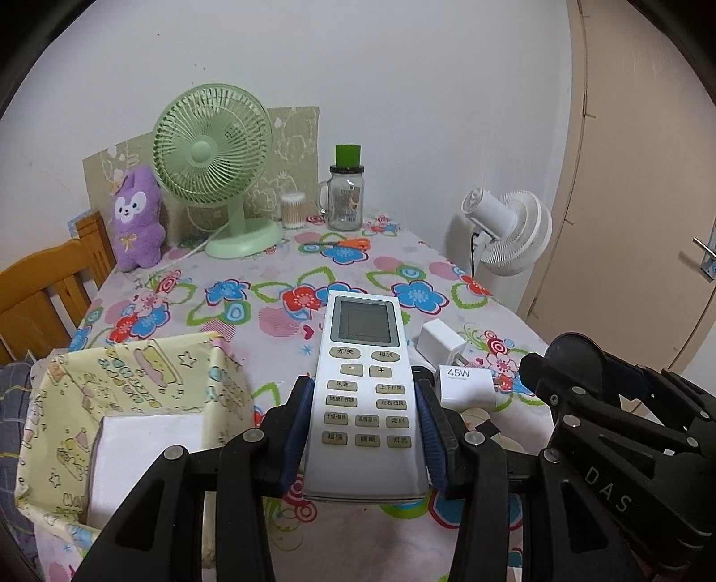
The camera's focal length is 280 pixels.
To fit around the white remote control seen at x=364, y=453, the fingers should spread 0.04 m.
Depth comparison of the white remote control seen at x=364, y=453 and the green fan seen at x=212, y=136: the farther is the green fan.
